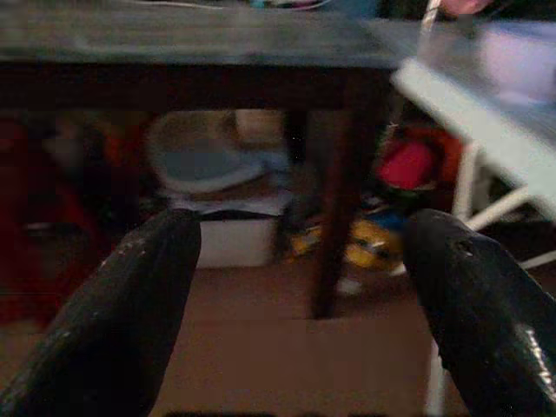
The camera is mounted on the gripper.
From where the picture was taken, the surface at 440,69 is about 0.453 m away.
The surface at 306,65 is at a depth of 0.502 m.
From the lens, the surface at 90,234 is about 0.951 m away.
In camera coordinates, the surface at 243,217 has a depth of 0.938 m.
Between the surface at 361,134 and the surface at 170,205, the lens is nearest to the surface at 361,134.
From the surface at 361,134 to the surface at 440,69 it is 0.167 m.
